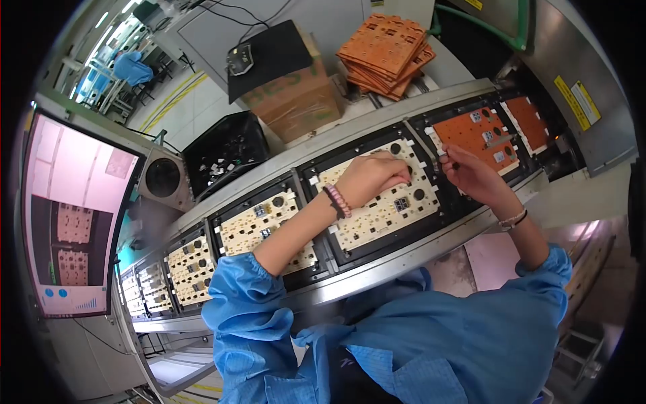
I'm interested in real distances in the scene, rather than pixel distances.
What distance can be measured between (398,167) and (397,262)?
0.175m

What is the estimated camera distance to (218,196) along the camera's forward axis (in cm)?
46.2

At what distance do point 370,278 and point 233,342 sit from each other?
10.40 inches

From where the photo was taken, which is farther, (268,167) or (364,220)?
(268,167)

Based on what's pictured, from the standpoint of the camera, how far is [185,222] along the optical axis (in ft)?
1.578

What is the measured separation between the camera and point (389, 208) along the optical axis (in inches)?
15.23

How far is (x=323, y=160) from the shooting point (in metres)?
0.419

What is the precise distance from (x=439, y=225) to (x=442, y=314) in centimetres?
17.0

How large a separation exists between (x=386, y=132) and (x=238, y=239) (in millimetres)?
407

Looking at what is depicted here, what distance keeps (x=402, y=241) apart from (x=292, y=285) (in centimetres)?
23.7

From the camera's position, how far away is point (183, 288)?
0.466 meters

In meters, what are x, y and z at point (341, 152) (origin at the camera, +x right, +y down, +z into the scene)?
(0.021, -0.118, 0.412)

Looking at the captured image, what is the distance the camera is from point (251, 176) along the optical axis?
1.454 feet

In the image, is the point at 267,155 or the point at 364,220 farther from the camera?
the point at 267,155

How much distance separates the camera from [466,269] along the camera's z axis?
37.84 inches

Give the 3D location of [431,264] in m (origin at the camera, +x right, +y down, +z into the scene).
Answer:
(0.554, 0.298, 1.010)

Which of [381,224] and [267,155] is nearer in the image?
[381,224]

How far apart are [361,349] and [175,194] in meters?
0.601

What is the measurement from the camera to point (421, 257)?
1.155ft

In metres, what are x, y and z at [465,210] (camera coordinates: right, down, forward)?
(0.264, 0.002, 0.345)

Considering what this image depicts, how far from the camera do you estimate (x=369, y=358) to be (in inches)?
7.78
